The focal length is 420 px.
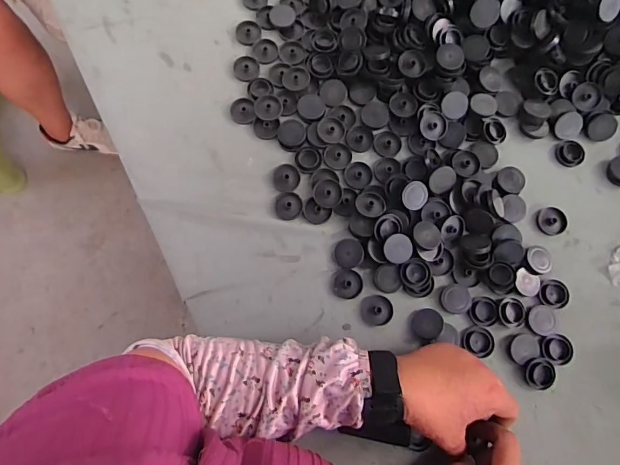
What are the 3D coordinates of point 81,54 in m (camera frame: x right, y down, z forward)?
(-0.284, -0.221, 0.528)

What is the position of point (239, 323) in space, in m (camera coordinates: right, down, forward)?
(-0.076, 0.099, 0.461)

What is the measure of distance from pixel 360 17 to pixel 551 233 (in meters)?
0.344

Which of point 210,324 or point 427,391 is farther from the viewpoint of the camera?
point 210,324

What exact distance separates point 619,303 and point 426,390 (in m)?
0.275

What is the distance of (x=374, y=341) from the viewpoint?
45.9 cm

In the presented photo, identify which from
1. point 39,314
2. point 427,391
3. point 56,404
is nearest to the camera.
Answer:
point 56,404

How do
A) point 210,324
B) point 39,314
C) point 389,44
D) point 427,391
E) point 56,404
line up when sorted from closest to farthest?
point 56,404 → point 427,391 → point 210,324 → point 389,44 → point 39,314

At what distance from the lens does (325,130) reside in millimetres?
505

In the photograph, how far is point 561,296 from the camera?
1.561ft

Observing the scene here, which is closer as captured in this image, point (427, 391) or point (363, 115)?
point (427, 391)

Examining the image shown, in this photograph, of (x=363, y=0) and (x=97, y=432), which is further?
(x=363, y=0)

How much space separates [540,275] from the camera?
0.477 metres

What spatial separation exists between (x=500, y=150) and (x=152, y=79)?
43.4cm

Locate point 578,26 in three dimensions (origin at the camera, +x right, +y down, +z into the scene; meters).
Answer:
(0.316, -0.242, 0.500)

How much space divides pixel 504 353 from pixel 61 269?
109.5 cm

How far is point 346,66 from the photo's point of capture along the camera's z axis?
51.5 cm

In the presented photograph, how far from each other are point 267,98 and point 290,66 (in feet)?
0.173

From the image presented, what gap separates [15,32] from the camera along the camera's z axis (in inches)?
31.81

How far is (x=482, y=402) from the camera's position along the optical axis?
0.382m

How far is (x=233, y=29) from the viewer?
0.543 metres

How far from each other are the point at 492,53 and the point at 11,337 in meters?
1.220

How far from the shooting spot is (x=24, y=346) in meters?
1.067
